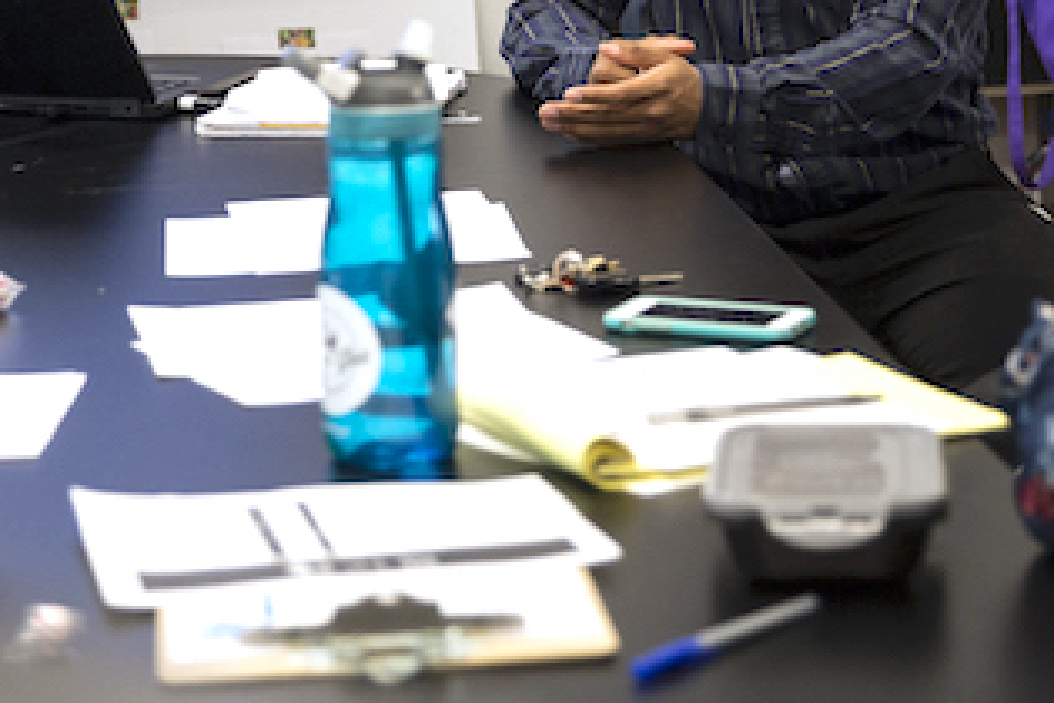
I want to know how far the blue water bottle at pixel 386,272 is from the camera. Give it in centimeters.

166.7 cm

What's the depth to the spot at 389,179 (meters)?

1.666 m

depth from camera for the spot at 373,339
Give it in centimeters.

166.8 cm

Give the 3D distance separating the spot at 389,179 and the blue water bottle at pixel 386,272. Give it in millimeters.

49 mm

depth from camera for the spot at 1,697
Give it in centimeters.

81.8 cm

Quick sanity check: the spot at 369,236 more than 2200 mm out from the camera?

no

